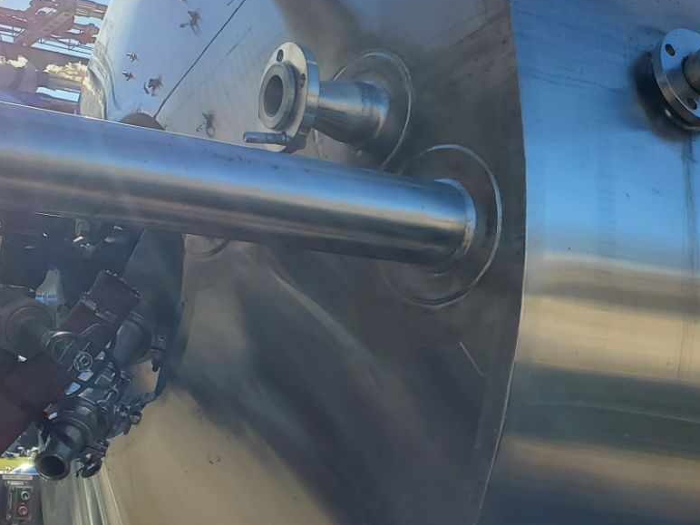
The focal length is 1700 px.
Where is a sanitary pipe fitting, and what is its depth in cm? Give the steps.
Position in the image: (330, 102)
Edges: (260, 99), (404, 106)
Size in pixels = √((404 − 260)² + (106 − 99)²) = 144 px
True size ≈ 24.2 cm
Distance from the camera = focal length × true size / size in pixels = 1700 × 24.2 / 144 = 285.7 cm
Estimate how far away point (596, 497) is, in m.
2.754
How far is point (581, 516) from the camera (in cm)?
274.9
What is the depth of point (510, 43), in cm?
272.9
